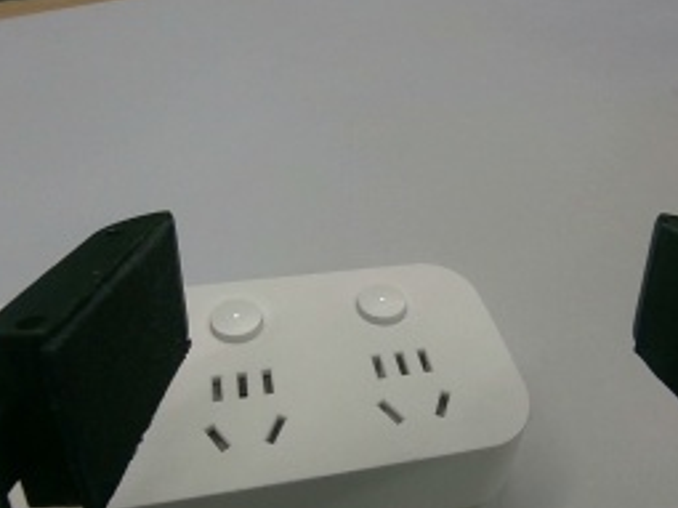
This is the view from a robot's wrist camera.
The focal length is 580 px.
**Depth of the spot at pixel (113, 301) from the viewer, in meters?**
around 0.078 meters

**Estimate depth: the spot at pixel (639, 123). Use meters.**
around 0.340 meters

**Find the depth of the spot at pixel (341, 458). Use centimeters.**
around 13.3 centimeters

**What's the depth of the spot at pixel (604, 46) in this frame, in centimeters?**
around 44.1 centimeters

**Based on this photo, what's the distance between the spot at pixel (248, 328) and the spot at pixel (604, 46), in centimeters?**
around 40.6 centimeters

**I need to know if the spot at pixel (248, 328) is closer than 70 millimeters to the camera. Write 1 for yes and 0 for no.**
0

